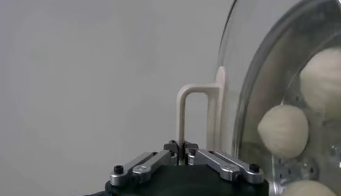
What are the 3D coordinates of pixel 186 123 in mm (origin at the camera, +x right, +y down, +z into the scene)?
(45, 69, 557)

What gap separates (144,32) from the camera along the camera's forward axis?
0.531 m

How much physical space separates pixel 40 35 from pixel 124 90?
0.860 feet

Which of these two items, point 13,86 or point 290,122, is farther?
point 13,86

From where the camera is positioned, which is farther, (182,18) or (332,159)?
(182,18)

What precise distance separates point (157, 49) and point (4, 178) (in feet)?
1.859

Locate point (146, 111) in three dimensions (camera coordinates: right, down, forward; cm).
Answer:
(-6.5, 3.7, 55.2)

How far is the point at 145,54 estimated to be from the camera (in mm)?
536

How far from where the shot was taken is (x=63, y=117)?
0.555m

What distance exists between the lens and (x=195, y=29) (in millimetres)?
533

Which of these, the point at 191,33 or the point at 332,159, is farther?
the point at 191,33

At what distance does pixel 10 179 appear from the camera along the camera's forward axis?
575 millimetres

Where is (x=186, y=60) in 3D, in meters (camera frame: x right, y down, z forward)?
(0.042, -0.100, 0.540)

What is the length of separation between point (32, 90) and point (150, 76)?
320 millimetres

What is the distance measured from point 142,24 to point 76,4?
0.585 feet

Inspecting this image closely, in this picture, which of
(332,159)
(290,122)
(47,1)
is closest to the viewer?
(332,159)

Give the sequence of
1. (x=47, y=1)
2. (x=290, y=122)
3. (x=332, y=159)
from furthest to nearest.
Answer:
1. (x=47, y=1)
2. (x=290, y=122)
3. (x=332, y=159)

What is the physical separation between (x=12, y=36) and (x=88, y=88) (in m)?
0.237

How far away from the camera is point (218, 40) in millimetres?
535

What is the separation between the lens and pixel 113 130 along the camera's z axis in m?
0.558

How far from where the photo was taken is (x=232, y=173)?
147mm

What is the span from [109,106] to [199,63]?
268mm

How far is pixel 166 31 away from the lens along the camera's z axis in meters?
0.532
